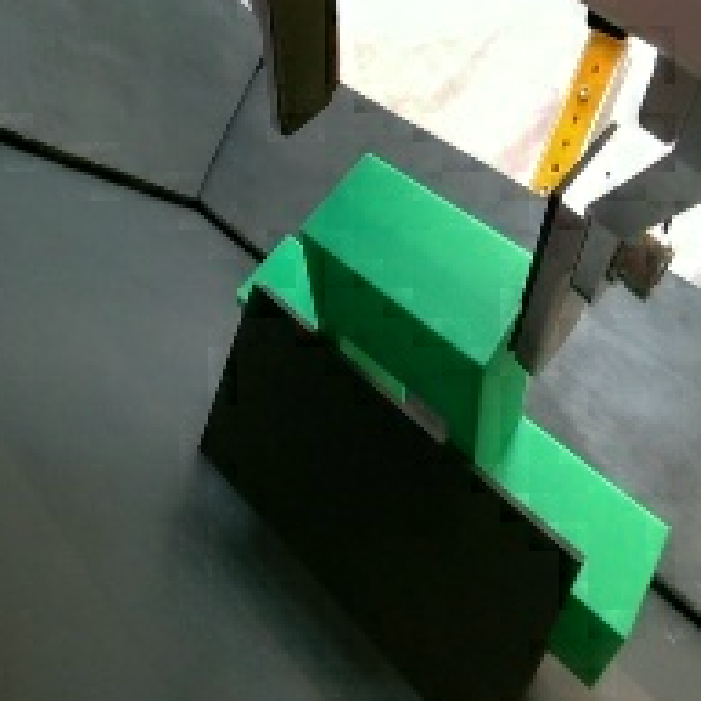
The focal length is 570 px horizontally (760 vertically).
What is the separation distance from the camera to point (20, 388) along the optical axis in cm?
17.8

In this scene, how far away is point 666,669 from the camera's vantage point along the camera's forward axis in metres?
0.254

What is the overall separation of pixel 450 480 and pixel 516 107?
1.654ft

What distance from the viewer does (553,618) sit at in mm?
143

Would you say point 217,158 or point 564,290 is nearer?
point 564,290

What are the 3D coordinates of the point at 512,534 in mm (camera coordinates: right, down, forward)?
(42, 36, 148)

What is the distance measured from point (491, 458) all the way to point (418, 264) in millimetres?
54

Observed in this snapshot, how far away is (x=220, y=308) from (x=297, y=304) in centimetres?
12.8

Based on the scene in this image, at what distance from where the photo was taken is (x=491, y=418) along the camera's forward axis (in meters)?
0.154

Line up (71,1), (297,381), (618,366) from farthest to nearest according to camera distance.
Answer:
(71,1), (618,366), (297,381)

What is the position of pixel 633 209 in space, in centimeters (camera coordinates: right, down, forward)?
(5.0, -1.9, 9.8)

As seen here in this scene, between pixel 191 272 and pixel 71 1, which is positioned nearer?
pixel 191 272

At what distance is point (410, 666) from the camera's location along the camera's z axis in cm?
16.1

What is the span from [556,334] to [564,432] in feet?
0.920

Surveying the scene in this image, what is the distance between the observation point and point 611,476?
0.367 metres

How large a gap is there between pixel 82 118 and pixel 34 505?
13.67 inches

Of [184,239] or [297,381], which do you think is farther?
[184,239]

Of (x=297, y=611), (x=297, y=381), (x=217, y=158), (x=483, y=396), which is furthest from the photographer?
(x=217, y=158)

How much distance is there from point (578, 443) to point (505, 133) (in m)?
0.306

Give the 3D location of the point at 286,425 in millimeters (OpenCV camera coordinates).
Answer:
(-20, 18, 185)

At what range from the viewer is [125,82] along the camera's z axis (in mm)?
467

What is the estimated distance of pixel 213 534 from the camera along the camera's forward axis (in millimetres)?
169

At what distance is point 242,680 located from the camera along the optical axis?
0.133 metres
